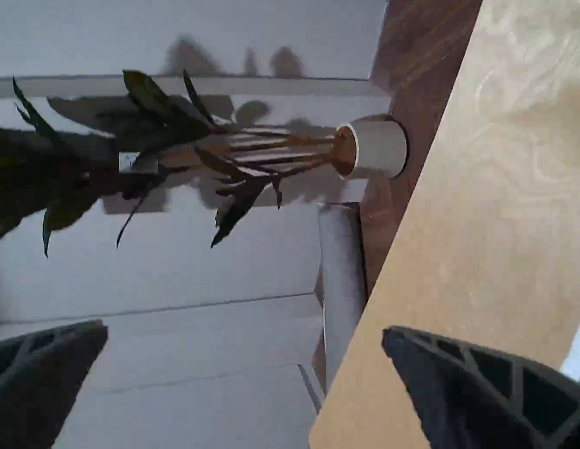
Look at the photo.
[request] Tell which is farther away: pixel (70, 292) or pixel (570, 376).
[reply] pixel (70, 292)
[request] Which is more close to camera, pixel (18, 269) or pixel (289, 296)?
[reply] pixel (18, 269)
[request] How far is pixel (383, 0) from where the picture was taken? A rough figure will do.
[reply] 1.6 m
[request] whats closer to the camera pixel (256, 252) or pixel (327, 141)
[reply] pixel (327, 141)
[request] Calculate the distance from pixel (383, 0) to pixel (327, 141). A rough figure will do.
[reply] 0.6 m
[request] I'm wondering how far pixel (70, 292) is from pixel (256, 252). A rough figure will do.
[reply] 1.0 m
